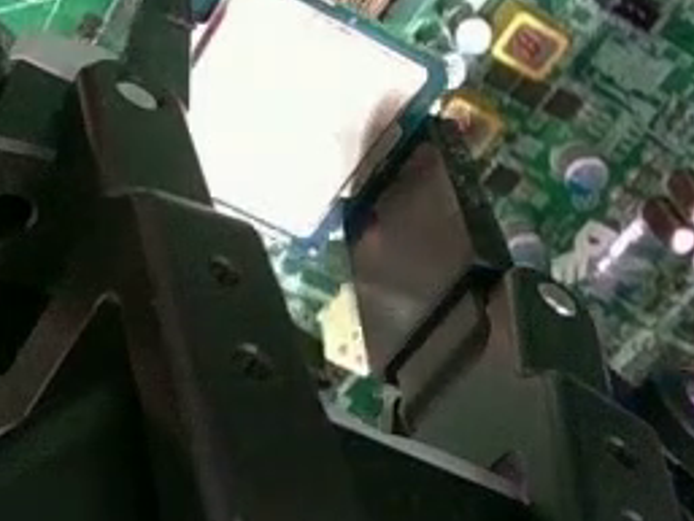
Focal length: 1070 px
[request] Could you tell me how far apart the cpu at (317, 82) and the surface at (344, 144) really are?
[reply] About 0.011 metres.
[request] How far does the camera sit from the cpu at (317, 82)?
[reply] About 0.147 metres.
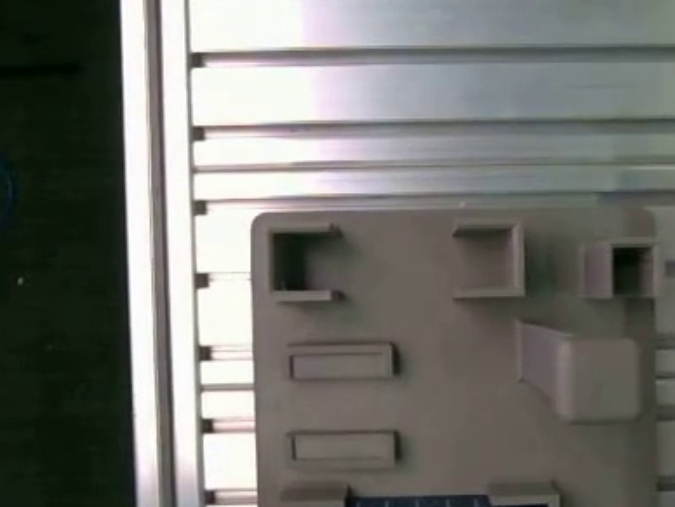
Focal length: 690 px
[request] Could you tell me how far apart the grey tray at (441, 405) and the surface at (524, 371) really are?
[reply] About 0.048 metres.
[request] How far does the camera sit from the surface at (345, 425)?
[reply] About 0.367 metres.
